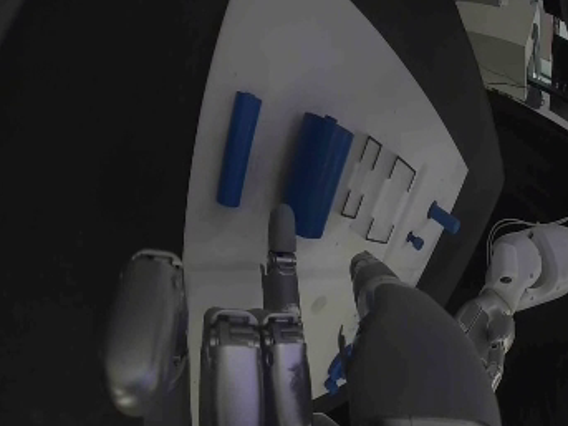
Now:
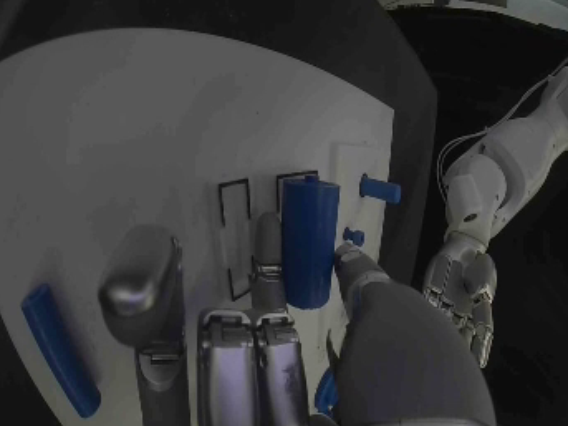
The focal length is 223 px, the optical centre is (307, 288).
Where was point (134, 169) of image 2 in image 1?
[325, 89]
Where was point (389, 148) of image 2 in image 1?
[456, 197]
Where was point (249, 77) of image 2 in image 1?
[396, 86]
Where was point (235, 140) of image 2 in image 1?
[377, 118]
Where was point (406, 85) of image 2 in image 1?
[482, 156]
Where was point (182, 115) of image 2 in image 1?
[358, 80]
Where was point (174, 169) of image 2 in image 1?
[343, 108]
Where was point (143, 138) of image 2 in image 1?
[336, 75]
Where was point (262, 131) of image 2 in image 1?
[391, 125]
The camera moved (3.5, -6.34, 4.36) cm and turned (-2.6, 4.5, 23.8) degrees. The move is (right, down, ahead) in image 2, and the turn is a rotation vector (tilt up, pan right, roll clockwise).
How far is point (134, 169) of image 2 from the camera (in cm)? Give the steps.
Same point in image 1: (325, 89)
Lens distortion: too large to triangulate
Depth by eye ~ 7.8 cm
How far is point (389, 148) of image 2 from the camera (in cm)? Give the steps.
Same point in image 1: (456, 197)
Lens distortion: too large to triangulate
Depth by eye ~ 27.9 cm
